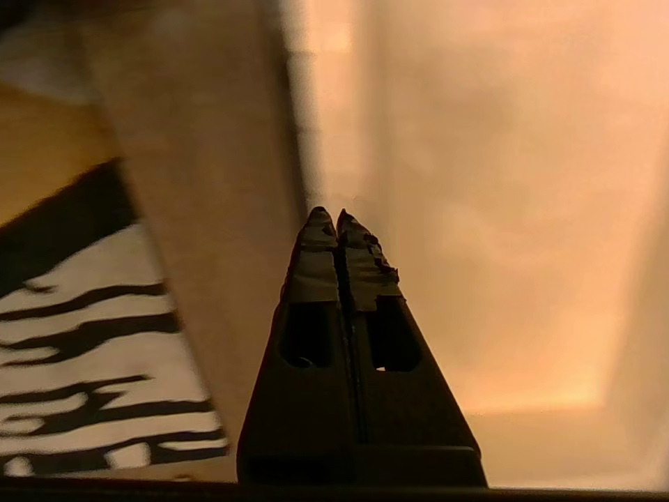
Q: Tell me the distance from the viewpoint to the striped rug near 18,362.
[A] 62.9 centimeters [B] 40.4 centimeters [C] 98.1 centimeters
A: A
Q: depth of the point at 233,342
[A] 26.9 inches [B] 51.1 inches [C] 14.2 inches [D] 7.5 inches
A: A
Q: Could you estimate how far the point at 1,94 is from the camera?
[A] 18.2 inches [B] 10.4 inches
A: A
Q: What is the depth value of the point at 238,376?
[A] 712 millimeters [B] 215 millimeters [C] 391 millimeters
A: A
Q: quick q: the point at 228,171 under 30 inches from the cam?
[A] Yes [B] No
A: A
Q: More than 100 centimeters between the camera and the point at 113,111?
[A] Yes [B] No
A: B
